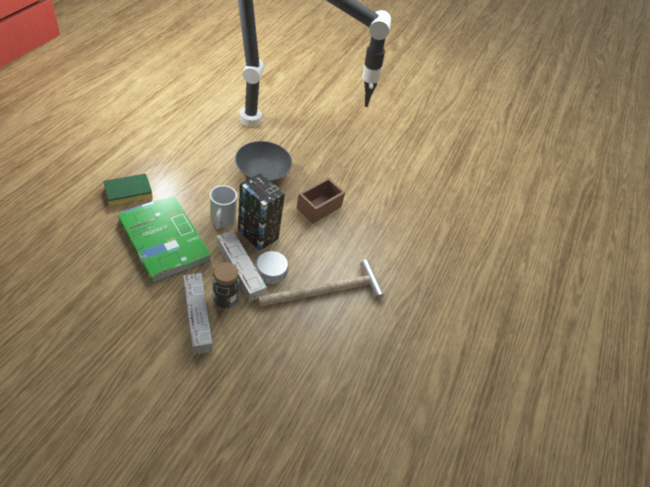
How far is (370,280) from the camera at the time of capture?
138.5 cm

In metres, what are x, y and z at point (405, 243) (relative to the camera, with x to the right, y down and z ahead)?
(0.229, 0.001, 1.514)

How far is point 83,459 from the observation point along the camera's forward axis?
1.037 metres

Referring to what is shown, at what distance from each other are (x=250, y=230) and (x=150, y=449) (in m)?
0.573

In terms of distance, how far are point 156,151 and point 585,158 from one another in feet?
4.781

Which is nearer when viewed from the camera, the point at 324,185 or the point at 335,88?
the point at 324,185

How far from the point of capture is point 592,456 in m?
1.205

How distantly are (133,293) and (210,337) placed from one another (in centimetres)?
23.7

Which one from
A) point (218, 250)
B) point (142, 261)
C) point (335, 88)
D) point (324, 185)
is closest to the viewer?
point (142, 261)

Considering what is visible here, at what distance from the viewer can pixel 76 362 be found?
1.155m

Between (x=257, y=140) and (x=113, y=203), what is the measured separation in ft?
1.603

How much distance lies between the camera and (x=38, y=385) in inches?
43.78

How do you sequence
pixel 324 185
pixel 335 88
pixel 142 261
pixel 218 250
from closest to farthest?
pixel 142 261 → pixel 218 250 → pixel 324 185 → pixel 335 88

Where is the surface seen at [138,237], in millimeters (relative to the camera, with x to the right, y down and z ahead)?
(-471, -15, 1352)

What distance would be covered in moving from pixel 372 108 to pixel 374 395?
1.063m

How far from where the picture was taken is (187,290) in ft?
4.139

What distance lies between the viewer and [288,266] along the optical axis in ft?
4.461

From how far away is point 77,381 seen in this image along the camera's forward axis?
44.44 inches

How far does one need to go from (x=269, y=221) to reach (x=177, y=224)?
249 mm

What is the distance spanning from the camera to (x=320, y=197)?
1570mm

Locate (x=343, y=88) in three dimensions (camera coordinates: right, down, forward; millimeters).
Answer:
(66, -558, 1930)

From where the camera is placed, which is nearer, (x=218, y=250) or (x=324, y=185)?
(x=218, y=250)

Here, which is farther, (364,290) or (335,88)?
(335,88)
